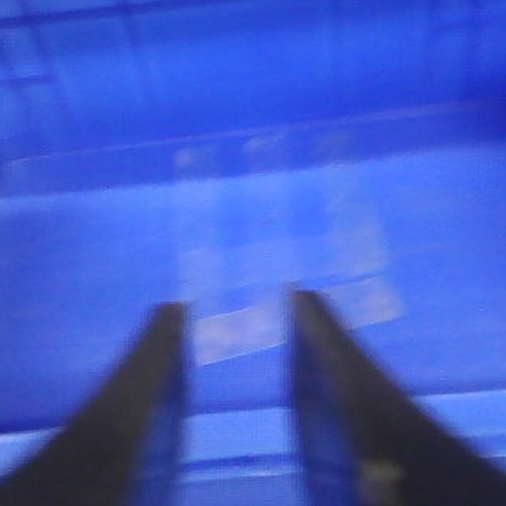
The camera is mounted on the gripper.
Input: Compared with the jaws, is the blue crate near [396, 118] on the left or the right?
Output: right
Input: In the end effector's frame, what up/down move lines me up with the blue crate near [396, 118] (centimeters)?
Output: down 9.0 cm
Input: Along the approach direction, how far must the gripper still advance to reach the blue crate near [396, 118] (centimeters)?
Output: roughly 40.3 cm
